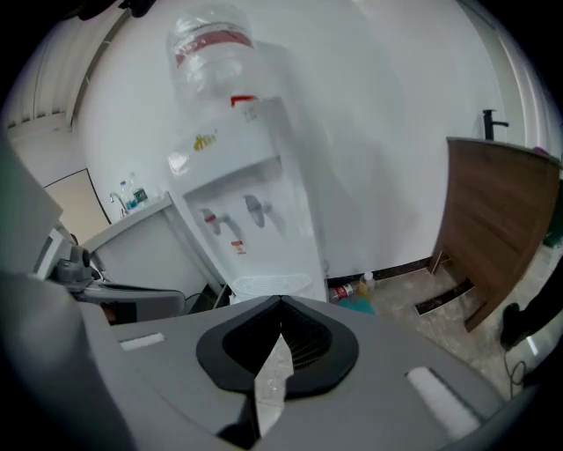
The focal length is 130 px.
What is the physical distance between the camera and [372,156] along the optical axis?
381 mm

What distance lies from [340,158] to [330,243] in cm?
35.0

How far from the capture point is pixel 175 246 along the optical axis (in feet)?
2.051

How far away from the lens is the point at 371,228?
1.675 ft

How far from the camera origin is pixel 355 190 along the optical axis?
1.472 feet

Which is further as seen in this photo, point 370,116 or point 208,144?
point 370,116

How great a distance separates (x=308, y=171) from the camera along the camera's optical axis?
0.441 meters

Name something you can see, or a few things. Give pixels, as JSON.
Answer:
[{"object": "dispenser", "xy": [252, 221]}]

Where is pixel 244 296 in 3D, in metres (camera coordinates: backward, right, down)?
(-0.360, -0.111, 0.205)

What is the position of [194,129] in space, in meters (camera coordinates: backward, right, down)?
(-0.184, -0.160, -0.178)

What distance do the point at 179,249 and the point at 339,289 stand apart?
0.920m

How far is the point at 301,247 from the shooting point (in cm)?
29.0

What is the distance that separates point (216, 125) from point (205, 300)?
920mm

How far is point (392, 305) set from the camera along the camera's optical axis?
0.491m

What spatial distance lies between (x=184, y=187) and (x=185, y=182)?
0.036 feet

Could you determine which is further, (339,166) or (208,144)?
(339,166)

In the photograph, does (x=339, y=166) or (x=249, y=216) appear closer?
(x=249, y=216)

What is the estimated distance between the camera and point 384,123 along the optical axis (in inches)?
12.52
